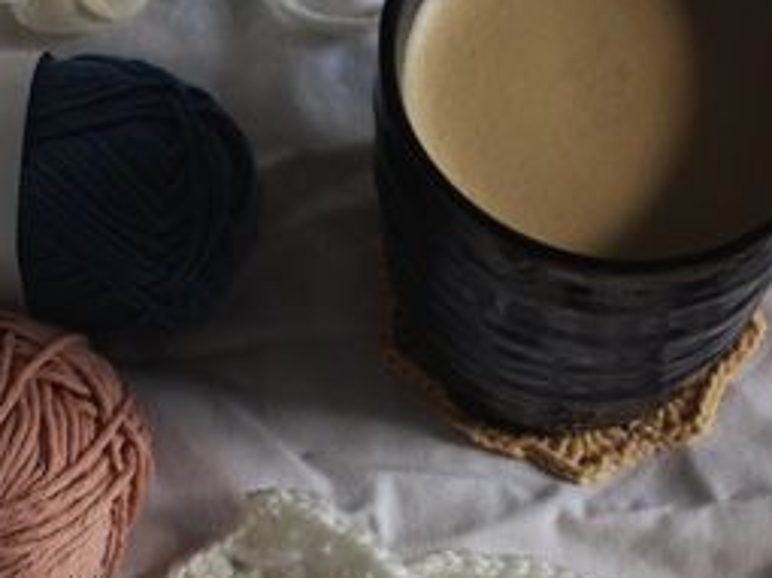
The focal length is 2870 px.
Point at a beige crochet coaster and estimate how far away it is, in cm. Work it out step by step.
Position in the image: (610, 437)
Edges: (452, 428), (719, 410)
Span in the image = sqrt((719 - 452)**2 + (428 - 410)**2) = 268 px
True span ~ 5.7 cm
Depth = focal length * true span / span in the image = 2870 * 5.7 / 268 = 61.0 cm
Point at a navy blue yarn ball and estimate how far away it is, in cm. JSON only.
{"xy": [119, 195], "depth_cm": 59.0}
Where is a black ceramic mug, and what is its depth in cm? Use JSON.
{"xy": [522, 282], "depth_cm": 52.7}
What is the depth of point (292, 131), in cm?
64.1
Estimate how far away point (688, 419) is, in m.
0.612
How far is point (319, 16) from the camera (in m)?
0.642
